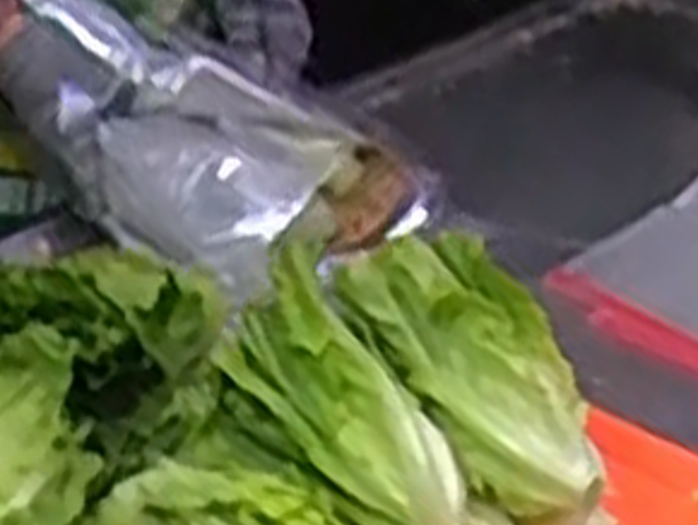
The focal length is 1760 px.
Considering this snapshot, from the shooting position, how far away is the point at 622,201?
1.59 metres

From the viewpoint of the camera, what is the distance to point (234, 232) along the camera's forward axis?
1.17 m

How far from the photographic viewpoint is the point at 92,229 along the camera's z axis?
46.94 inches

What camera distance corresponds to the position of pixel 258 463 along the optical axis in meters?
0.79

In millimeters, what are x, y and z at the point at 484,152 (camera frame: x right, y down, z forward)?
(121, -97, 1576)

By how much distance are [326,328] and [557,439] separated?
11.5 centimetres

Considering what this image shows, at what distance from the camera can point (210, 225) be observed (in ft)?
3.85

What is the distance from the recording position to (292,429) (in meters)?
0.78

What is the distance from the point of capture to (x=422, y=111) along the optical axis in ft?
5.13

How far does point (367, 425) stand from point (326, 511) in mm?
42

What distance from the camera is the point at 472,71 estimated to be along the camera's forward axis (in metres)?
1.52

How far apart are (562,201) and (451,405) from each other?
82.7cm

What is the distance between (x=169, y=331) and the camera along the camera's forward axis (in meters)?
0.96

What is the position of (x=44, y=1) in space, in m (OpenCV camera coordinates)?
(-0.203, -0.174, 1.221)

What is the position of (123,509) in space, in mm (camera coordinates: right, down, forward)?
(-99, 109, 786)
